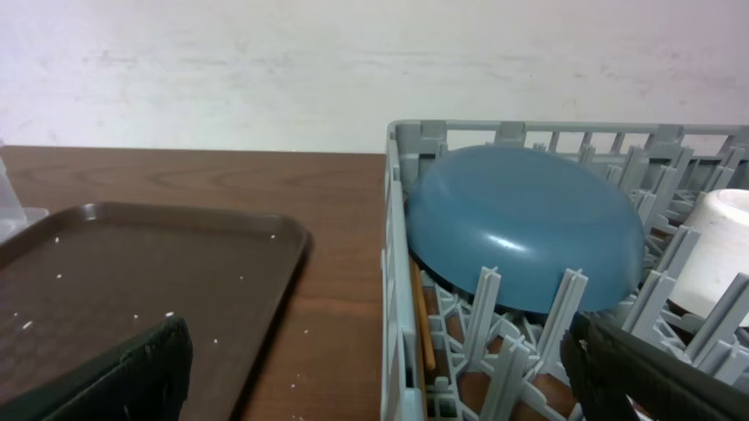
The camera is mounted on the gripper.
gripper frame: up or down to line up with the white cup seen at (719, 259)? down
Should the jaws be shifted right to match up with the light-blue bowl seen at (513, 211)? yes
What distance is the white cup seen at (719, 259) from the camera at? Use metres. roughly 0.270 m
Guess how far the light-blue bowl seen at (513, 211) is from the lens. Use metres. roughly 0.275 m
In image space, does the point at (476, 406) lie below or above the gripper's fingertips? below
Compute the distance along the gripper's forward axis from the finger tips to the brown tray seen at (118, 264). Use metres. roughly 0.239 m
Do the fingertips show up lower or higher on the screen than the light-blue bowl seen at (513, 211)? lower
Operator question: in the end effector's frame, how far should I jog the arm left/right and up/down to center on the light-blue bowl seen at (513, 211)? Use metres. 0.102 m to the right, 0.045 m down
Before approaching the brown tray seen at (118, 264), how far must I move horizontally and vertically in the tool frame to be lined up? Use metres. 0.248 m to the left, 0.132 m down
